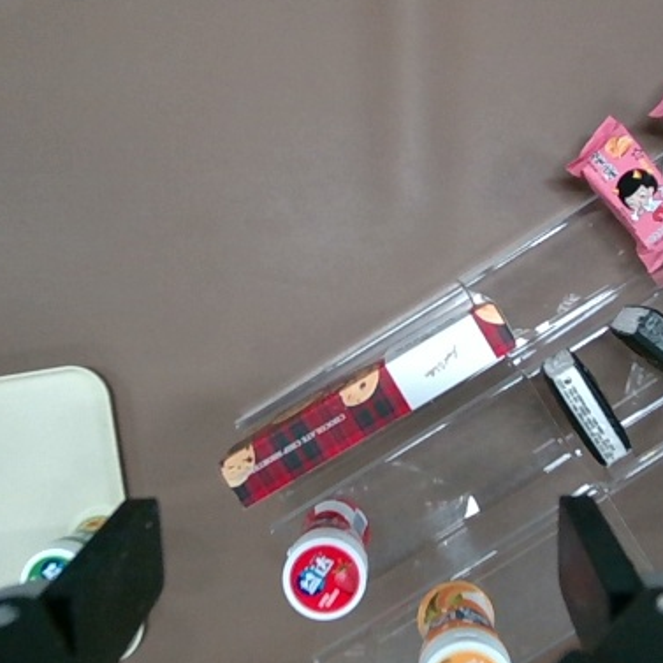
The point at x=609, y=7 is 0.0 inches above the table.
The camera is 24.0 inches above the table.
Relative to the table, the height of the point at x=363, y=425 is 4.3 inches.
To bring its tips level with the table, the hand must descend 17.9 inches.
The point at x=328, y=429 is 4.3 inches above the table.
